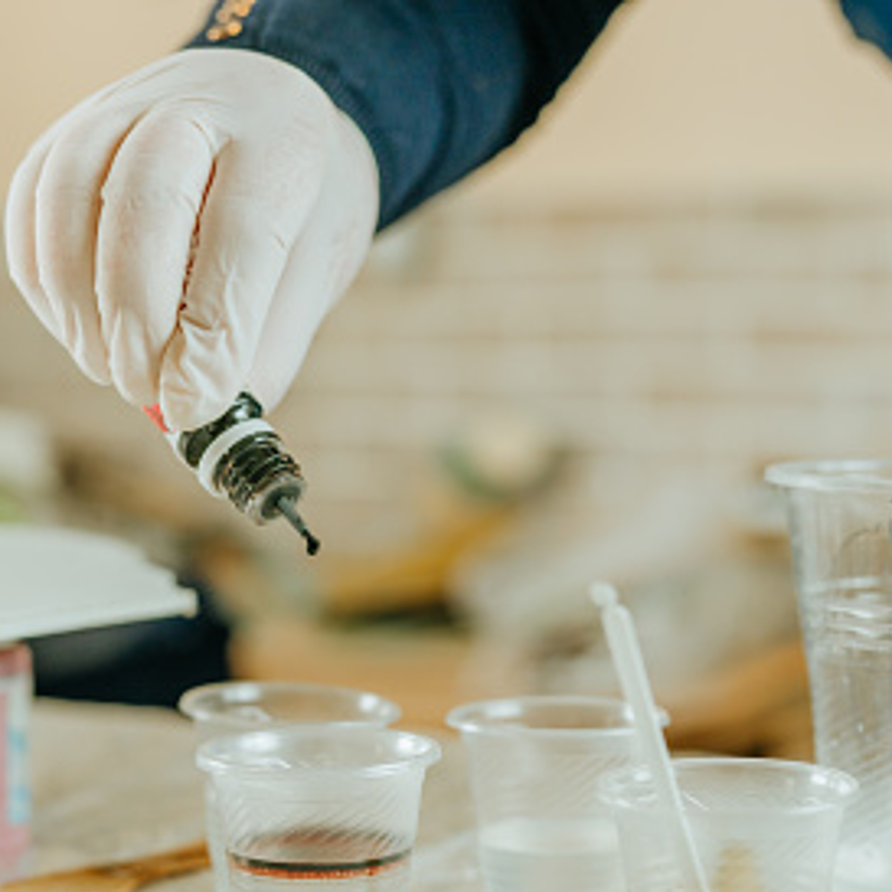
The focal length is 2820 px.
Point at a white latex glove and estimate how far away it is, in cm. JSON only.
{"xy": [194, 230], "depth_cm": 82.6}
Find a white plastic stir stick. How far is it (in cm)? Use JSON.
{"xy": [651, 736], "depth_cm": 74.1}
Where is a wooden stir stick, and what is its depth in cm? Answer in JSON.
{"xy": [63, 887], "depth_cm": 87.8}
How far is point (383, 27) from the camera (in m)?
0.925
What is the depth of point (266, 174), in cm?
83.2
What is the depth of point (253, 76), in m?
0.857
